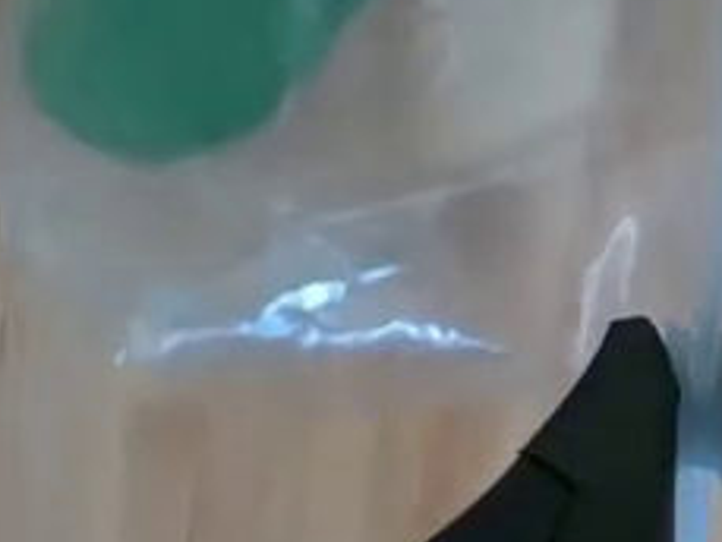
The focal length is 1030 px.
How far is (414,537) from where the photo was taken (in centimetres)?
23.8

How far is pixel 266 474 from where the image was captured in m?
0.224

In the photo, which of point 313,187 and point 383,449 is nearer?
point 313,187

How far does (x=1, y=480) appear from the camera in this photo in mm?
212

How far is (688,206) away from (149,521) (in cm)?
12.9

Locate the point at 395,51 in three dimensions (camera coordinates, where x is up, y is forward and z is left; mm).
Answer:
(42, 198, -7)

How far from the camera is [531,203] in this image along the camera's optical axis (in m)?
0.213

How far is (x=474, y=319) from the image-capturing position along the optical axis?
220 mm

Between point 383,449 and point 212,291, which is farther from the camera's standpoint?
point 383,449

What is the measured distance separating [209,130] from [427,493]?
94 millimetres

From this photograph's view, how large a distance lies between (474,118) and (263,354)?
0.063 metres

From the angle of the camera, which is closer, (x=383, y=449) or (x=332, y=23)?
(x=332, y=23)

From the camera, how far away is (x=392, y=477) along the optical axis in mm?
231

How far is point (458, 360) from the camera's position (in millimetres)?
223

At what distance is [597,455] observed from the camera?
73mm

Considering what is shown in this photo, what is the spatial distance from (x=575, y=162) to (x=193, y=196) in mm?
75

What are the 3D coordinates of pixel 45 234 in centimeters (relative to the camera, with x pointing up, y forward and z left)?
(0.7, 19.8, 5.3)

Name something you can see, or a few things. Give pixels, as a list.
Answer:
- clear bag [707,474]
